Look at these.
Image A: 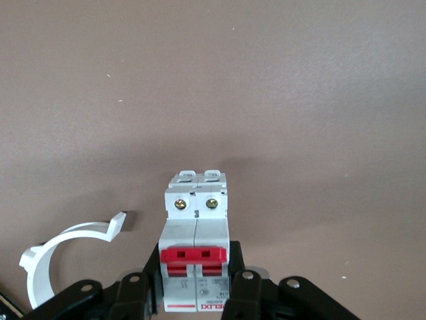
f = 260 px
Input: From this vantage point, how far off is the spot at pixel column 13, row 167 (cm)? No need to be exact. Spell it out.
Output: twenty-four centimetres
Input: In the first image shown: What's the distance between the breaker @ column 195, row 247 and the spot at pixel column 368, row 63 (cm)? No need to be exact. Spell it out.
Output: twenty centimetres
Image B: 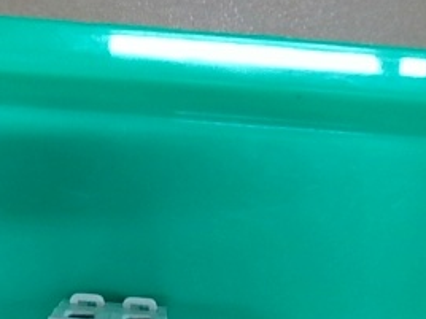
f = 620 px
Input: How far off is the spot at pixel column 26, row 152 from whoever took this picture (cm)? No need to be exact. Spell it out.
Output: twenty centimetres
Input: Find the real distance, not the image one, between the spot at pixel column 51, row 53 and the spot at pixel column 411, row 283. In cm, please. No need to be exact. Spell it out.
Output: fourteen centimetres
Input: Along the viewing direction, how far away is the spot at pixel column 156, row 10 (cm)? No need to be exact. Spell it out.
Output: twenty centimetres
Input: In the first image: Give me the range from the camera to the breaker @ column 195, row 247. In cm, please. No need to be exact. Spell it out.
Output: thirteen centimetres
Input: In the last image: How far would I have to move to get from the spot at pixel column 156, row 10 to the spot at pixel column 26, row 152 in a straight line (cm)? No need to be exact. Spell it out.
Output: six centimetres
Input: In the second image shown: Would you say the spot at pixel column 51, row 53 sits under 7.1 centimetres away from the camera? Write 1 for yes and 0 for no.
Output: 0
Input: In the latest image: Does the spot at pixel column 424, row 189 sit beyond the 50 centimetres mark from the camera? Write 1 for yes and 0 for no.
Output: 0
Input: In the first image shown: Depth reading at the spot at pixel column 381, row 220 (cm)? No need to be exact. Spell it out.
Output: twenty-three centimetres
